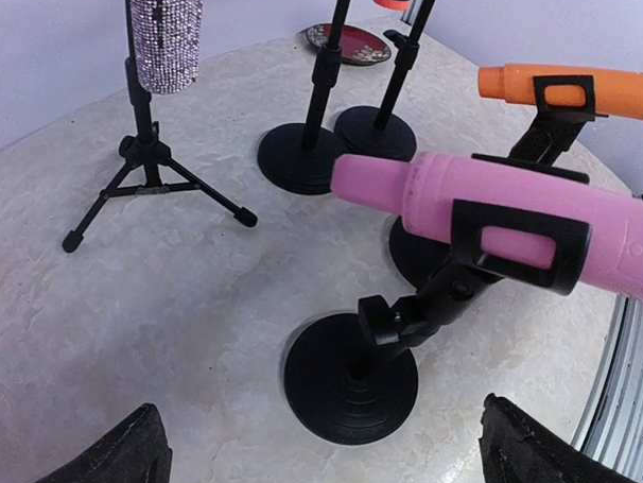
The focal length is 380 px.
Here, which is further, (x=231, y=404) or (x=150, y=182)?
(x=150, y=182)

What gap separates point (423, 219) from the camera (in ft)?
0.40

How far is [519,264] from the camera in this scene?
0.11 m

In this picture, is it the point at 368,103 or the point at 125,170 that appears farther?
the point at 368,103

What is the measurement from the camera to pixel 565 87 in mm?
200

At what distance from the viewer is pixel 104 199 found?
30.3 centimetres

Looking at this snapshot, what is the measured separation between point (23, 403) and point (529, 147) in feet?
1.49

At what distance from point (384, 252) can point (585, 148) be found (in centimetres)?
60.9

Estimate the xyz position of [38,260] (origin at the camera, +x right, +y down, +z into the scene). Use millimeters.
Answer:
(-273, 19, 291)

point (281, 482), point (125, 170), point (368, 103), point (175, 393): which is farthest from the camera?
point (368, 103)

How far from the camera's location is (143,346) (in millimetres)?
275

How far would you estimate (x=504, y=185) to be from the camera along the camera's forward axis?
0.11 meters

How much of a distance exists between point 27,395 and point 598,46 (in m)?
1.05

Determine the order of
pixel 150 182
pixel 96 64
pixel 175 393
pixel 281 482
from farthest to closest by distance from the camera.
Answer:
pixel 96 64 → pixel 150 182 → pixel 175 393 → pixel 281 482

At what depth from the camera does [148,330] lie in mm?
284

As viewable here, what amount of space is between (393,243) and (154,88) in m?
0.27

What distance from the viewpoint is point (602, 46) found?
563 mm

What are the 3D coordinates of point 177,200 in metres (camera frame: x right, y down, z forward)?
(-0.147, -0.042, 0.365)

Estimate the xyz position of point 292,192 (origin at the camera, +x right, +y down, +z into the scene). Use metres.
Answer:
(-0.031, -0.052, 0.401)

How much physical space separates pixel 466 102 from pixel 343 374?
21.38 inches

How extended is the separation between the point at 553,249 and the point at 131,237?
0.34m

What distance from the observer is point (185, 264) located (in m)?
0.33

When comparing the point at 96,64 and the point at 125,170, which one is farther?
the point at 96,64
